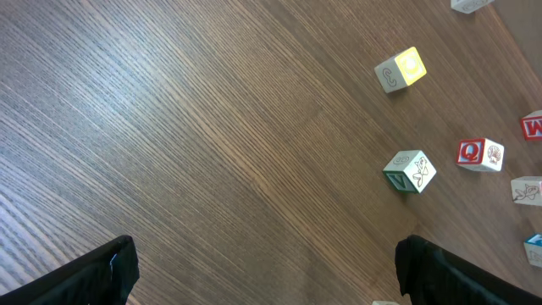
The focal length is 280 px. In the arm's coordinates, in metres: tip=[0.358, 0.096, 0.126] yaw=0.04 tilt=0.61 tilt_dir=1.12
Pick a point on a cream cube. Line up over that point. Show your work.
Cream cube: at (409, 170)
Spot straight below the gripper: (216, 205)
Gap right in the image ~ 0.174 m
Gap up in the image ~ 0.031 m
Image right, in the arm's axes = (cos(yaw), sin(yaw)) = (cos(0.04), sin(0.04)) = (0.999, 0.040)
Image up, in the arm's axes = (-sin(yaw), cos(yaw)) = (-0.040, 0.999)
Move = gap right * image right + gap up * image up = 0.174 * (0.999, 0.040) + 0.031 * (-0.040, 0.999) = (0.173, 0.038) m
Target = tip + move = (0.358, 0.096) + (0.173, 0.038) = (0.531, 0.134) m
Length of the move = sqrt(0.173**2 + 0.038**2) = 0.177 m
Lined up before moving (within 0.02 m)? 0.177 >= 0.02, so no
